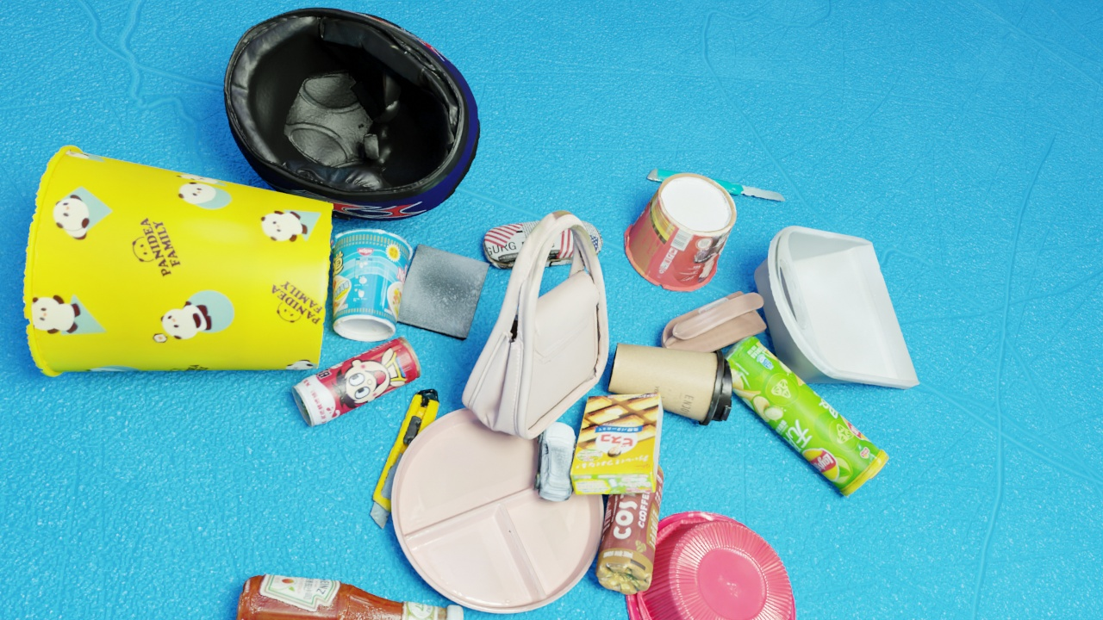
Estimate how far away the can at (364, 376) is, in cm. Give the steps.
Opposite edges: (298, 408), (416, 354)
Actual size parallel to the image plane: about 14.4 cm
Apparent size = sqrt((416 - 298)^2 + (408 - 354)^2) = 130 px
Focal length: about 790 px
Depth = focal length * actual size / apparent size = 790 * 14.4 / 130 = 87.5 cm
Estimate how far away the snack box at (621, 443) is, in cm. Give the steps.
Opposite edges: (616, 394), (616, 494)
Actual size parallel to the image plane: about 11.0 cm
Apparent size = 494 - 394 = 100 px
Depth = focal length * actual size / apparent size = 790 * 11.0 / 100 = 86.9 cm
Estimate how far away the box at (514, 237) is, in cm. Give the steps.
Opposite edges: (483, 247), (602, 240)
Actual size parallel to the image plane: about 16.0 cm
Apparent size = sqrt((602 - 483)^2 + (247 - 240)^2) = 119 px
Depth = focal length * actual size / apparent size = 790 * 16.0 / 119 = 106.2 cm
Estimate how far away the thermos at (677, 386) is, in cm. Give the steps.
Opposite edges: (610, 379), (732, 391)
Actual size parallel to the image plane: about 14.7 cm
Apparent size = sqrt((732 - 610)^2 + (391 - 379)^2) = 123 px
Depth = focal length * actual size / apparent size = 790 * 14.7 / 123 = 94.4 cm
